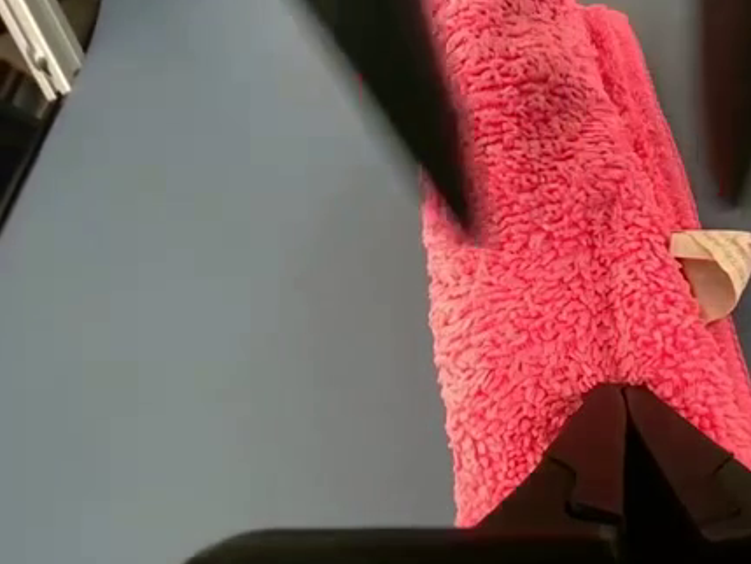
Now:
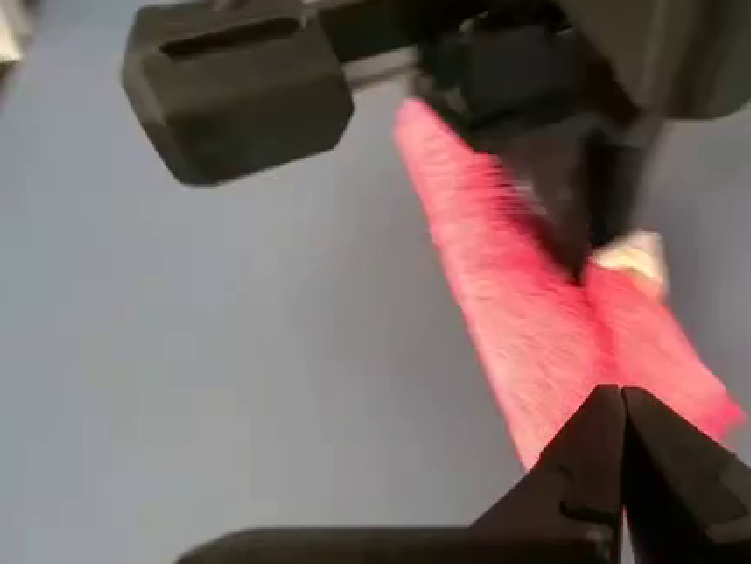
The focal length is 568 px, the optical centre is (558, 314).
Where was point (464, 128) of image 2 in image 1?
moved
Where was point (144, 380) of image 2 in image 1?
[77, 385]
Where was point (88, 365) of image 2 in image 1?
[33, 368]
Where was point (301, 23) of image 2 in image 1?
moved
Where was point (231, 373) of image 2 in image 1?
[156, 375]
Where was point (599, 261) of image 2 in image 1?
moved
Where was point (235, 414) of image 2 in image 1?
[153, 424]
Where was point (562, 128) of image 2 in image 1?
moved
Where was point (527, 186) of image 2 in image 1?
moved
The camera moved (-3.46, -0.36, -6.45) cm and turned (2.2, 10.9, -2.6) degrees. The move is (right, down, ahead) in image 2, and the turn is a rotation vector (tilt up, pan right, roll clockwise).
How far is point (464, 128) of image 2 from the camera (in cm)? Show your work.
Match in image 1: it moved, so can't triangulate
Depth by eye ≈ 15.4 cm
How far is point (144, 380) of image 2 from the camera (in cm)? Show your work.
Match in image 1: (77, 385)
Lens distortion: small
Corrected for the turn = (77, 385) rotated by (-2.2, -10.9, 2.6) degrees = (-155, 396)
Disparity in x = -155 − 144 = -299 px
Pixels from centre = -155 − 558 = -713 px
Depth = (focal length × move right − pixels from centre × move ahead) ÷ disparity = (568 × (-3.46) − (-713) × (-6.45)) ÷ (-299) = (-1965.28 − 4598.85) ÷ (-299) = -6564.13 ÷ (-299) = 22.0 cm
